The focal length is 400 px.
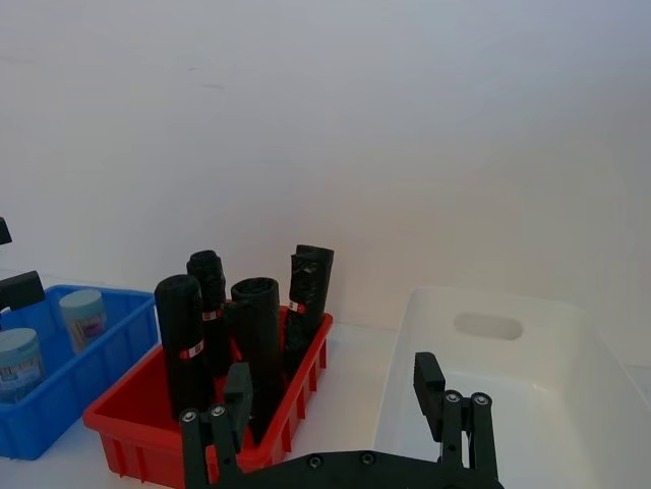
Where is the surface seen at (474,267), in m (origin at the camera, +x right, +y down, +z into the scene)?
(0.203, 0.030, 0.540)

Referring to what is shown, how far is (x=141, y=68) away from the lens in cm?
57.2

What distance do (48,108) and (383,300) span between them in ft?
2.007

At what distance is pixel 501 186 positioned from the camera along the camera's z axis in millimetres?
492

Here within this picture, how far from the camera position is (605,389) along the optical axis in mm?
367

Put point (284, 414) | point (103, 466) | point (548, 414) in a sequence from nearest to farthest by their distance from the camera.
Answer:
point (284, 414), point (103, 466), point (548, 414)

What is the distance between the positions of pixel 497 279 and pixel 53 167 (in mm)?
733

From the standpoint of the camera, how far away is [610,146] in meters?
0.442

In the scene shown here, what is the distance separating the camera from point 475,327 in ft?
1.626

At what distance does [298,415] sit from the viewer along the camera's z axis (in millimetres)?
434

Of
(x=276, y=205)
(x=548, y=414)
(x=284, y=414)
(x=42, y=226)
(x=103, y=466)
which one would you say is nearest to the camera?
(x=284, y=414)

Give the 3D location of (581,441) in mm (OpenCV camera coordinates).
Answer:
(256, 195, 395)

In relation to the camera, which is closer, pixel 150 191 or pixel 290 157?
pixel 290 157

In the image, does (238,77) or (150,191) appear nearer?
(238,77)

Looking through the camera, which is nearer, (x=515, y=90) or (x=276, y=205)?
(x=515, y=90)

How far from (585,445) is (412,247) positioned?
0.948 ft

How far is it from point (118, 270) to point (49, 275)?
15.7cm

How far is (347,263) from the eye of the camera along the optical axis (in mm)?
597

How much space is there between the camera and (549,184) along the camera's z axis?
47.5cm

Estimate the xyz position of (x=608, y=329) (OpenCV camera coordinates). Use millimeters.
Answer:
(372, 110, 518)

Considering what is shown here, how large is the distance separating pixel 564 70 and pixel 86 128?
668mm

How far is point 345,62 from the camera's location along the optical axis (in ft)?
1.620

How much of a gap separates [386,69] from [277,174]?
0.666 ft
